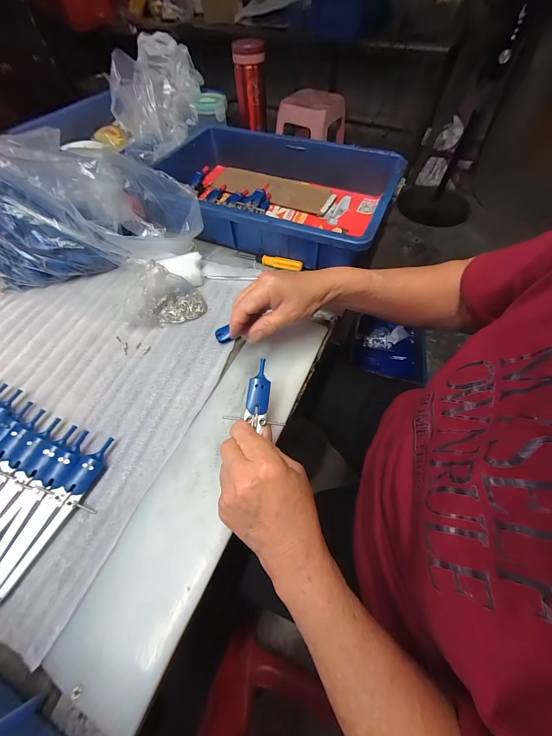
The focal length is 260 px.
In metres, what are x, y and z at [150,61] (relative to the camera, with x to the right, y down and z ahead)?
(-0.287, -0.698, 0.584)

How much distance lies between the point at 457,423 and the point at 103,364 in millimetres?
399

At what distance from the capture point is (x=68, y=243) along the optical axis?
378 millimetres

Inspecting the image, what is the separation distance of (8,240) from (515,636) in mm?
646

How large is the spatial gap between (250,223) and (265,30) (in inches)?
83.33

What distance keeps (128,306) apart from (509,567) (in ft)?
1.43

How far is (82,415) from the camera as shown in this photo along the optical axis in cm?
30.0

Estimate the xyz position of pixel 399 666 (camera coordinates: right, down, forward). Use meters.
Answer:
(0.080, 0.194, 0.166)

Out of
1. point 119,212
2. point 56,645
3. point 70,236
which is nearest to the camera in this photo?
point 56,645

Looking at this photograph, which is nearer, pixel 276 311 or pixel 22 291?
pixel 276 311

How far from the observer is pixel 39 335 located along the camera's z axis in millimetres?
363

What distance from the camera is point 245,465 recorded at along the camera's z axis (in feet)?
0.64

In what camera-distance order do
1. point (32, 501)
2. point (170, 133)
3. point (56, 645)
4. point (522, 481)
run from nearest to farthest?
point (522, 481) → point (56, 645) → point (32, 501) → point (170, 133)

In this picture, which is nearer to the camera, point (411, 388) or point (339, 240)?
point (339, 240)

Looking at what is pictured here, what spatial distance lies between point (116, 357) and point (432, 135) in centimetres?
245.3

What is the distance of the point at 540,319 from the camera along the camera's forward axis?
0.17 meters

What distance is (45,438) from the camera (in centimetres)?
27.5

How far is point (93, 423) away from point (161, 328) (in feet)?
0.48

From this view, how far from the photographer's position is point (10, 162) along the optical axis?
32.8 cm

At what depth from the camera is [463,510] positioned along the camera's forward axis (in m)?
0.17

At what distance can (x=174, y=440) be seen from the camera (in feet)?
0.93

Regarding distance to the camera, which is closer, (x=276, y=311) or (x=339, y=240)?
(x=276, y=311)

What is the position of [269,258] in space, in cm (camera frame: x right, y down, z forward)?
(-1.1, -18.1, 42.5)
